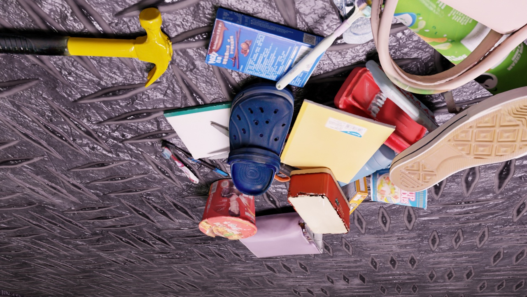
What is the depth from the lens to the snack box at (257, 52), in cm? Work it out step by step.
Edge pixels: (212, 32), (320, 59)
Actual size across the line of sight ≈ 16.1 cm
Size in pixels = √((320 - 212)² + (59 - 32)²) = 111 px
Focal length ≈ 380 px
Depth = focal length · actual size / size in pixels = 380 · 16.1 / 111 = 55.1 cm
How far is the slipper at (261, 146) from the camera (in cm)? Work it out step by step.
Edge pixels: (268, 83), (241, 192)
Actual size across the line of sight ≈ 19.7 cm
Size in pixels = √((268 - 241)² + (192 - 83)²) = 112 px
Depth = focal length · actual size / size in pixels = 380 · 19.7 / 112 = 66.8 cm
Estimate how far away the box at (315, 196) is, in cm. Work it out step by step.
Edge pixels: (318, 168), (318, 233)
Actual size across the line of sight ≈ 13.1 cm
Size in pixels = 233 - 168 = 65 px
Depth = focal length · actual size / size in pixels = 380 · 13.1 / 65 = 76.6 cm
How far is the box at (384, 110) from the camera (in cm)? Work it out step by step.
Edge pixels: (346, 79), (422, 137)
Actual size across the line of sight ≈ 15.1 cm
Size in pixels = √((422 - 346)² + (137 - 79)²) = 96 px
Depth = focal length · actual size / size in pixels = 380 · 15.1 / 96 = 59.8 cm
